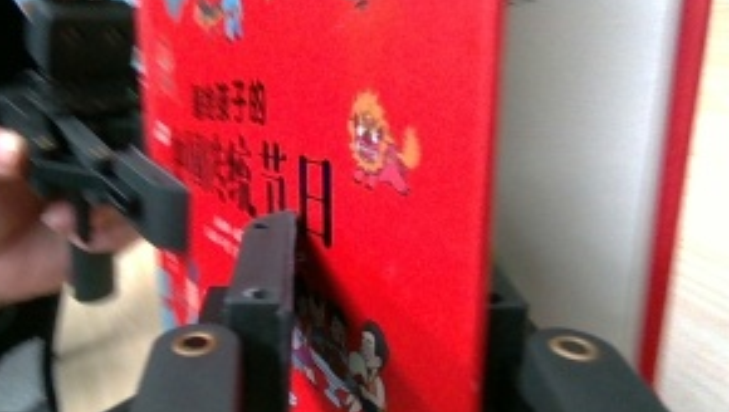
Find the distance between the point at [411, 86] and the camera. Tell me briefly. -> It's roughly 6.9 cm from the lens.
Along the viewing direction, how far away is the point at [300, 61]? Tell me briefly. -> I'd estimate 9.1 cm.
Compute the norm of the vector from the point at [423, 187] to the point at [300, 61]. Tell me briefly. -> My estimate is 3.6 cm.
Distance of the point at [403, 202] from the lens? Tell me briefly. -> Roughly 7.2 cm.
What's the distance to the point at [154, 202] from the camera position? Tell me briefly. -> 17.3 cm, roughly.
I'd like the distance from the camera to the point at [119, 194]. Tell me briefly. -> Somewhere near 18.1 cm.
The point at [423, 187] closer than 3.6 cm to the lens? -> no
